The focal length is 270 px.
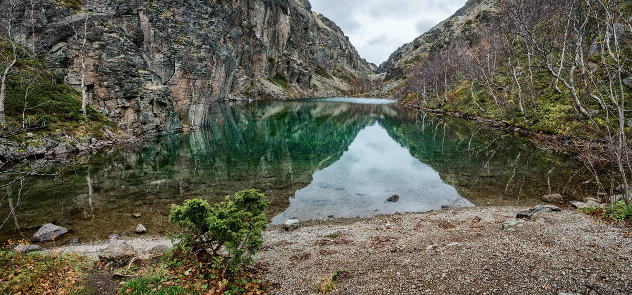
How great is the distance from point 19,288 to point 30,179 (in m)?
16.1

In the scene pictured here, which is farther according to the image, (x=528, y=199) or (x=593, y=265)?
(x=528, y=199)

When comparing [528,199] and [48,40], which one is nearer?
[528,199]

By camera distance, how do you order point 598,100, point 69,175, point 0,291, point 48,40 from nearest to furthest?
1. point 0,291
2. point 598,100
3. point 69,175
4. point 48,40

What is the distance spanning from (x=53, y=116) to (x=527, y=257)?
33052 mm

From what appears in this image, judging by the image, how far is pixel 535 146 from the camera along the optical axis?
27922 mm

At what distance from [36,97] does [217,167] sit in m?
18.2

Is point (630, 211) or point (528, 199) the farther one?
point (528, 199)

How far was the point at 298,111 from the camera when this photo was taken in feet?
236

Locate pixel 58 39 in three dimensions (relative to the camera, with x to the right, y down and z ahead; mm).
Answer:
(-27332, -11498, 28578)

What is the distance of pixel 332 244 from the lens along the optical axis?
985 cm

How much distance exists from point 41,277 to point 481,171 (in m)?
23.2

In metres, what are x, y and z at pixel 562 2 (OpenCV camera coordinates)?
(18.46, -10.88, 20.17)

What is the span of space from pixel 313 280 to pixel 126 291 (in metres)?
4.30

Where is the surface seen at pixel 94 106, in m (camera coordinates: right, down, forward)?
(-23.67, -4.35, 28.69)

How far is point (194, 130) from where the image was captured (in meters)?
39.6

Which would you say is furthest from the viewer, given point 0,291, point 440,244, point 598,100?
point 598,100

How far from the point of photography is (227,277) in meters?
6.82

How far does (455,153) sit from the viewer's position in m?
26.4

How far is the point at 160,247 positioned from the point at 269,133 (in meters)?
30.0

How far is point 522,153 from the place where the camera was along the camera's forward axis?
2555cm

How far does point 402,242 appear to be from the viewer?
9.40 meters

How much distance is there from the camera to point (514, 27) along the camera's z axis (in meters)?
22.7
